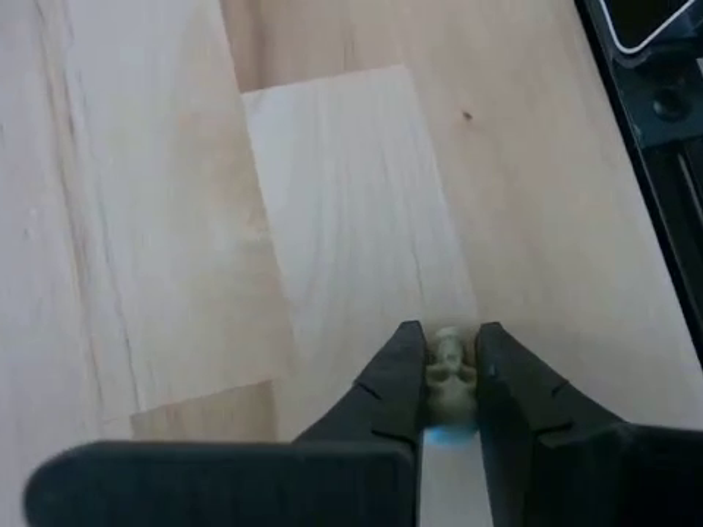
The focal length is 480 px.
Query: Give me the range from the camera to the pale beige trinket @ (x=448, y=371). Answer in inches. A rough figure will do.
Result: 4 in or so.
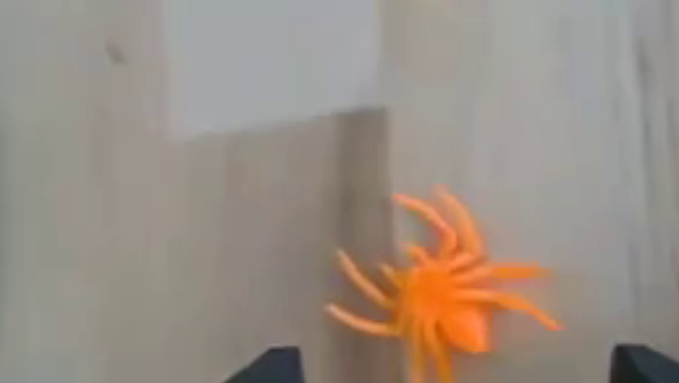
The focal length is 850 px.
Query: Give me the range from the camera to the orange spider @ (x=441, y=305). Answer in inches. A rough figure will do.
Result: 5 in or so.
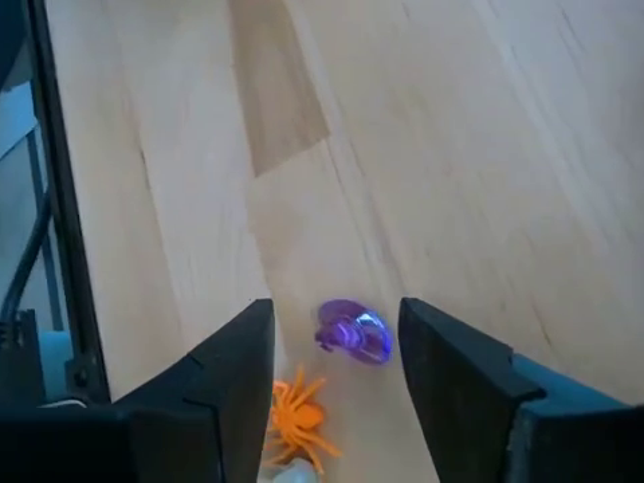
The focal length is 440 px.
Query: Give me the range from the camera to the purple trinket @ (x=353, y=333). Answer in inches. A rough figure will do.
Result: 5 in or so.
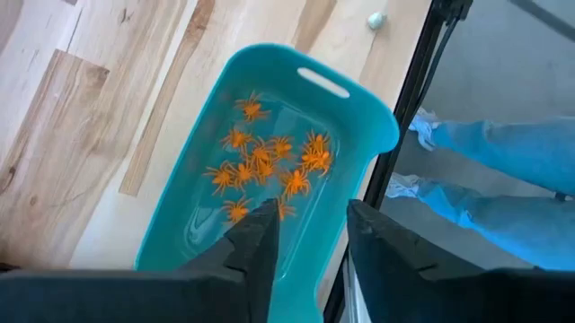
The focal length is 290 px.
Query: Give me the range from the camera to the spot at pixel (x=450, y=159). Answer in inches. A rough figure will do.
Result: 52 in or so.
